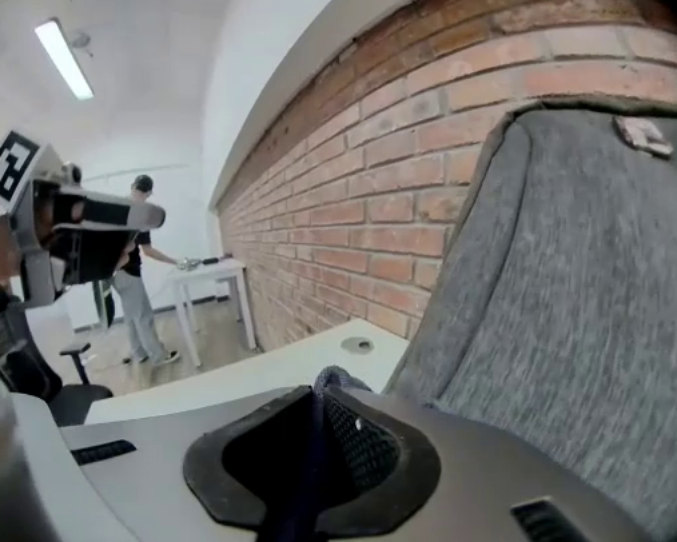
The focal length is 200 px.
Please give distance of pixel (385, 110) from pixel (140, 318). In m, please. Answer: Around 2.029 metres
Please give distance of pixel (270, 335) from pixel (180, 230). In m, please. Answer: Around 2.395 metres
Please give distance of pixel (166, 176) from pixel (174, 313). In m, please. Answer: Around 2.024 metres
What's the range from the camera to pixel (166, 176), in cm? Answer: Around 218.2 centimetres
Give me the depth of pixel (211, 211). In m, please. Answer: Around 2.588 metres
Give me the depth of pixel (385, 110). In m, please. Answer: Around 0.357 metres
